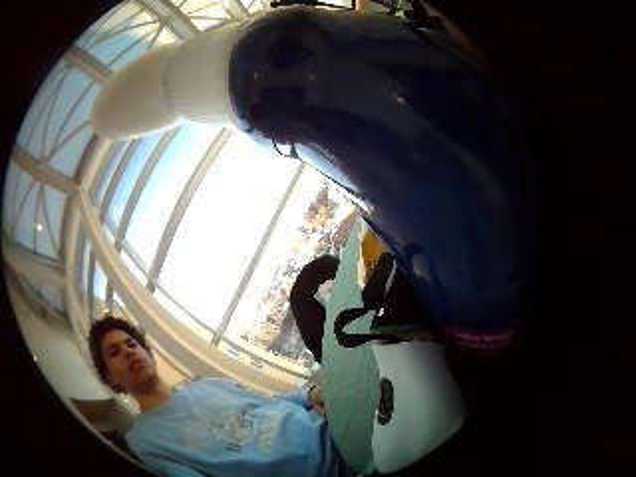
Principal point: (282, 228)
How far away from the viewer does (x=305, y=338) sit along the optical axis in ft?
2.236

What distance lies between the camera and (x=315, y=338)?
659mm

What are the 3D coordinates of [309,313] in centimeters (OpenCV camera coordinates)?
(14.4, 45.7, 75.4)

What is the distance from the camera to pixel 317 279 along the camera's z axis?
87.6 cm

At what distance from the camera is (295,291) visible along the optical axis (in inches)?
33.85

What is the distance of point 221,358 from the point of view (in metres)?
1.137

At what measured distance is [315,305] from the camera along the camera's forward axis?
2.553ft

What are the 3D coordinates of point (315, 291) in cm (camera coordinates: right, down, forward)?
(18.8, 36.3, 83.4)

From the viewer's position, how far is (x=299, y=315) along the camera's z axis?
2.508 ft

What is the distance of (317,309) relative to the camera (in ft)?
2.489

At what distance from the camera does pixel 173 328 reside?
125.3cm
